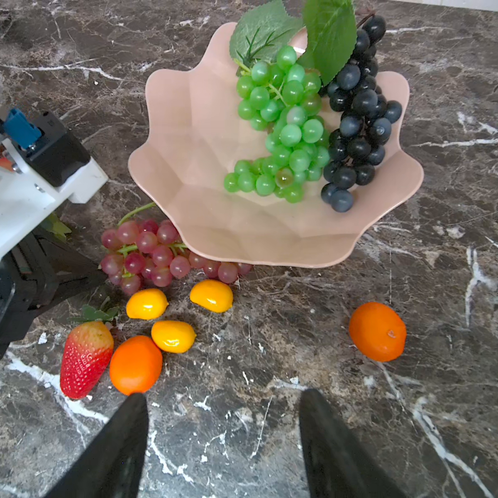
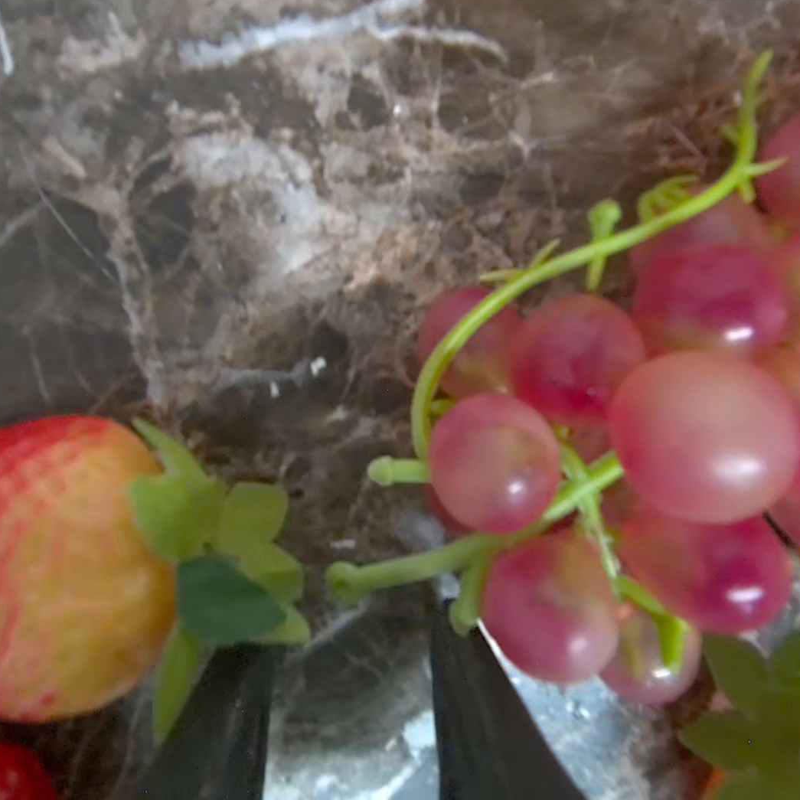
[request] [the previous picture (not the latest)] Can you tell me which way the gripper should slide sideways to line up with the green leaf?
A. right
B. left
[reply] A. right
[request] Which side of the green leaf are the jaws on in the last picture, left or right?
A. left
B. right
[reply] B. right
